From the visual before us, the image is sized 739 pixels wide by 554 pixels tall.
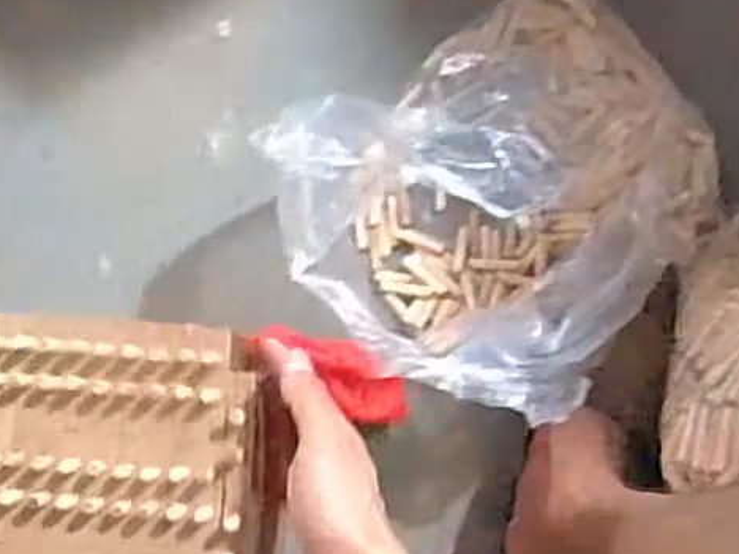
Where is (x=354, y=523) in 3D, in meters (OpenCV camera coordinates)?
(-0.007, 0.122, 0.478)

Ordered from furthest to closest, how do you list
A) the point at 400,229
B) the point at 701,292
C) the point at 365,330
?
1. the point at 400,229
2. the point at 701,292
3. the point at 365,330

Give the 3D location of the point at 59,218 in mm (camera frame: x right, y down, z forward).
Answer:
(-250, -47, 782)

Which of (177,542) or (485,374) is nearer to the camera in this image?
(177,542)

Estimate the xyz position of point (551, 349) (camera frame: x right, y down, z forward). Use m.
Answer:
(0.118, 0.048, 0.645)

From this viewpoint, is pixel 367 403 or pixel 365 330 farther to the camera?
pixel 367 403

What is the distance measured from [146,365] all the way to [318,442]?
115 mm

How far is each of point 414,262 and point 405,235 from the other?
23 mm

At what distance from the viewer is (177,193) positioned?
2.553 ft

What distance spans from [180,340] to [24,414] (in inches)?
3.91

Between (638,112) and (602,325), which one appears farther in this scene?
(638,112)

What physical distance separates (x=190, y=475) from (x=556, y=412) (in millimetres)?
245

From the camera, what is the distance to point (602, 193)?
729 millimetres

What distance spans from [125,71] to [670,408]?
490 millimetres

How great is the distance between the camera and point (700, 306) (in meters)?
0.678

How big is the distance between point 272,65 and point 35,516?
1.311ft

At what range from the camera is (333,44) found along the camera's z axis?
79.2cm

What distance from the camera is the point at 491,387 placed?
646mm

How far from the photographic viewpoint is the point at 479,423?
0.727 m

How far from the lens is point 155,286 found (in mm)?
766

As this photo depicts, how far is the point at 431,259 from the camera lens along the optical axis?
2.488ft

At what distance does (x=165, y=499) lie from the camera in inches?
21.02

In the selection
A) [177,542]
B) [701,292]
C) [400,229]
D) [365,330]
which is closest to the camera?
[177,542]
